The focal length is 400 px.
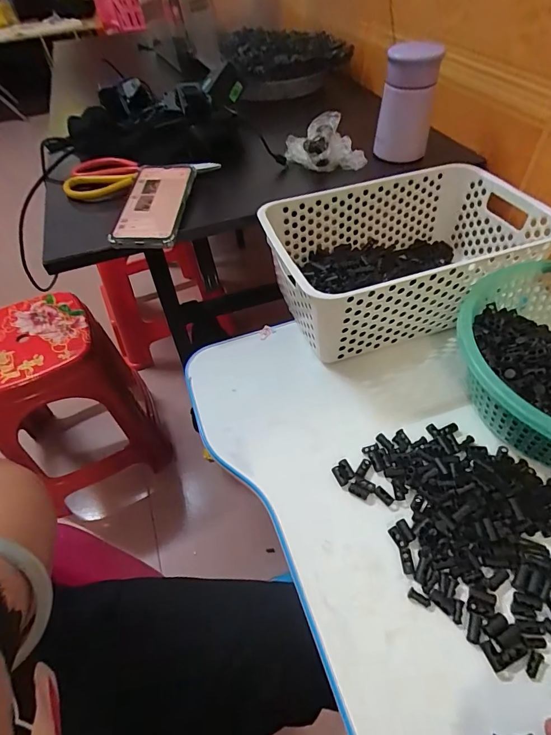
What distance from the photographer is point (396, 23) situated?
0.85 meters

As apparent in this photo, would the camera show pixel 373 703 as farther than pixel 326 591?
No

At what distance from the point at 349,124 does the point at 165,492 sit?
1020mm

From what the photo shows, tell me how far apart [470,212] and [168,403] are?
97.1 cm

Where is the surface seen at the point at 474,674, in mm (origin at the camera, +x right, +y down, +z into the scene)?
(137, 212, 278)

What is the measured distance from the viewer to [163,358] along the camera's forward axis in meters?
1.35

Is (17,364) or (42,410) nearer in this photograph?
(17,364)

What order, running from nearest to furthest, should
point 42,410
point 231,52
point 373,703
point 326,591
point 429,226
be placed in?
point 373,703 → point 326,591 → point 429,226 → point 231,52 → point 42,410

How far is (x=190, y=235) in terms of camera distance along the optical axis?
498 mm

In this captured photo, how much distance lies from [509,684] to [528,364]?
0.792 feet

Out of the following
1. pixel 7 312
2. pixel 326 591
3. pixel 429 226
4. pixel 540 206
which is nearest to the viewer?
pixel 326 591

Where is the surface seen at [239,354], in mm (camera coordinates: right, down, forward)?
(-44, -15, 495)

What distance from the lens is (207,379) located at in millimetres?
473

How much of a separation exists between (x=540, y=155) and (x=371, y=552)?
1.697ft

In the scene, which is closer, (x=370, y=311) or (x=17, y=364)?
(x=370, y=311)

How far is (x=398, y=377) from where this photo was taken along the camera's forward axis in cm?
45.4

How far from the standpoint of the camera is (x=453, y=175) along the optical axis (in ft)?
1.81

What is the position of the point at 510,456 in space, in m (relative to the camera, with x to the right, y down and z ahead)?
(0.221, 0.083, 0.378)

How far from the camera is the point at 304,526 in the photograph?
350mm

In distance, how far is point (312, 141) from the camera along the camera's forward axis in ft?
1.82

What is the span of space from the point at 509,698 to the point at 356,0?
1.10 metres

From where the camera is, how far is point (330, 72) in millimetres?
757

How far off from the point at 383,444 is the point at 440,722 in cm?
20.3
